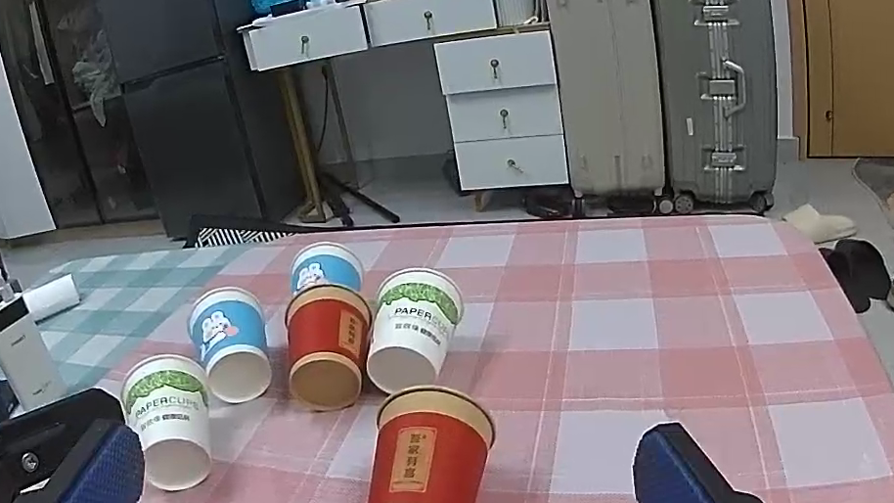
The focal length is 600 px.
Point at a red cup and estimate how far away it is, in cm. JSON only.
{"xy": [434, 433], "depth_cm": 31.4}
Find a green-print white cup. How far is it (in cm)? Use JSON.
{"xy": [167, 388], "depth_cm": 40.7}
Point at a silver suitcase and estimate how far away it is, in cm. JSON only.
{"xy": [711, 4], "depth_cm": 137.4}
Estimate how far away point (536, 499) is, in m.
0.33
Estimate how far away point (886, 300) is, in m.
1.09
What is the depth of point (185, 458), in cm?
38.1
